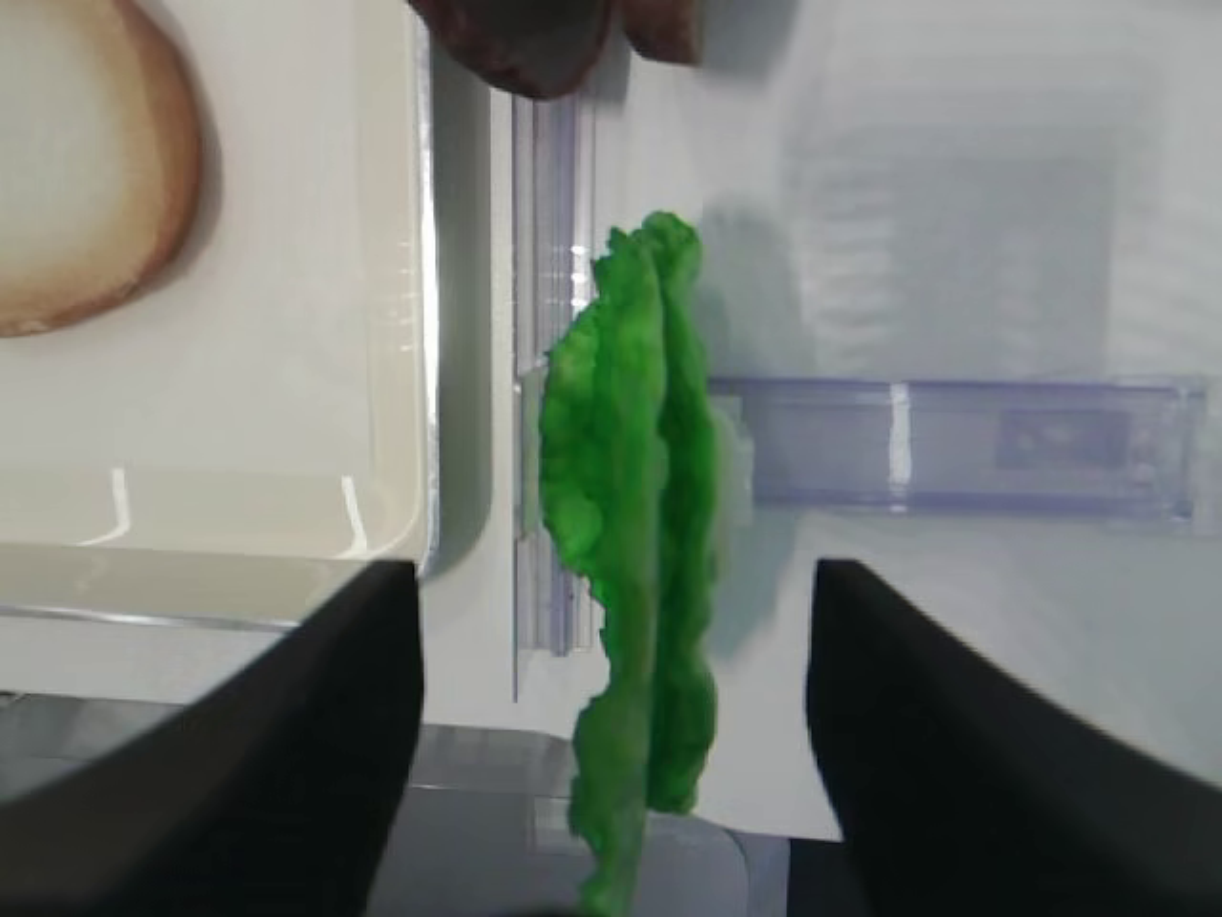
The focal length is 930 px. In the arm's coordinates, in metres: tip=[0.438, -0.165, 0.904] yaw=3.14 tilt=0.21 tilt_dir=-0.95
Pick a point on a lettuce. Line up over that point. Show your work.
Lettuce: pixel (640, 575)
Where the gripper would land: (615, 613)
Error right in the picture ≈ 0.003 m
Error up in the picture ≈ 0.005 m
Picture right, in the arm's axes = (cos(yaw), sin(yaw)) = (cos(3.14), sin(3.14)) = (-1.000, 0.002)
Picture up, in the arm's axes = (-sin(yaw), cos(yaw)) = (-0.002, -1.000)
Move = error right · picture right + error up · picture up = 0.003 · (-1.000, 0.002) + 0.005 · (-0.002, -1.000) = (-0.003, -0.005) m
New position = tip + move = (0.438, -0.165) + (-0.003, -0.005) = (0.435, -0.170) m
Length of the move = √((-0.003)² + (-0.005)²) = 0.006 m
Lined up already (within 0.02 m)? 0.006 < 0.02, so yes
